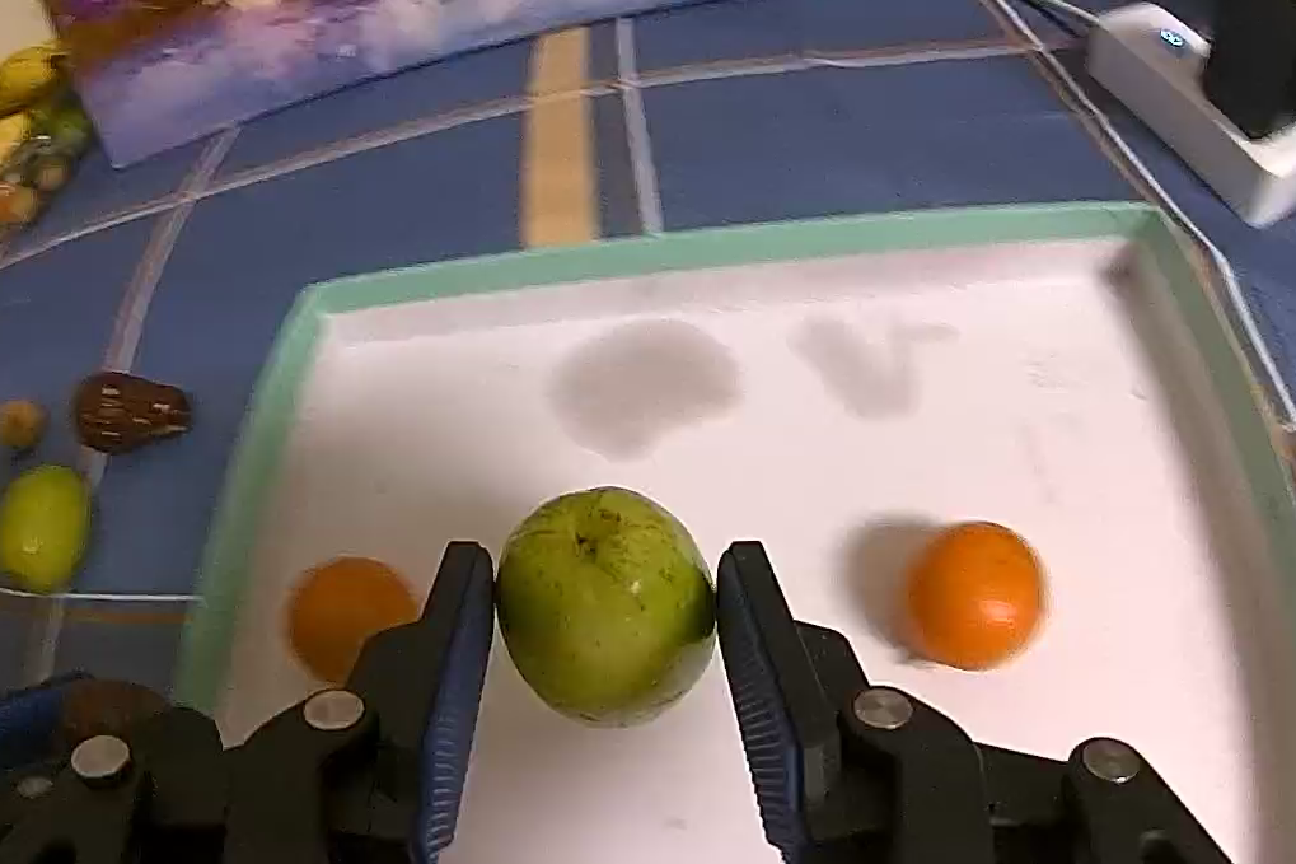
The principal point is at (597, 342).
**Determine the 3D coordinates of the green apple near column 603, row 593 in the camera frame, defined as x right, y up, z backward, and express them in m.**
(0.001, -0.032, -0.105)

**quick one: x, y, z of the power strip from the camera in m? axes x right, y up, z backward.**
(0.235, 0.132, -0.252)

